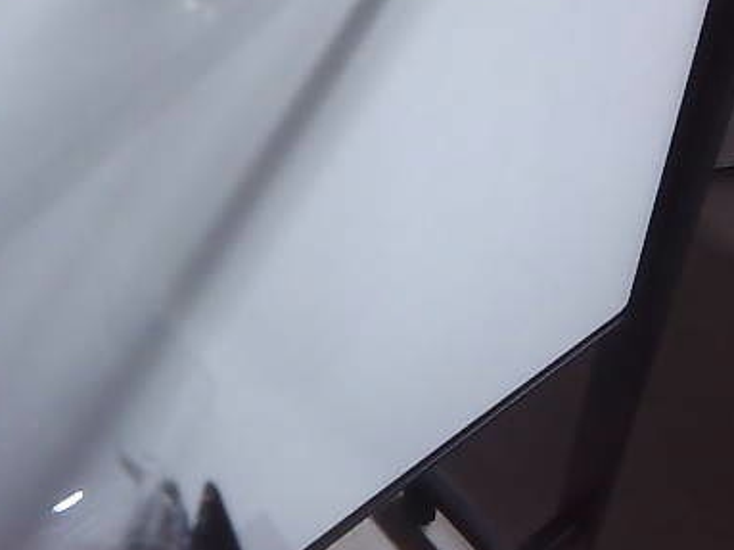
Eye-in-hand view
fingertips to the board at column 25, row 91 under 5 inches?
No.
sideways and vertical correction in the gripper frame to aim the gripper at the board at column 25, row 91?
2.6 inches to the left, then 1.0 inches down.
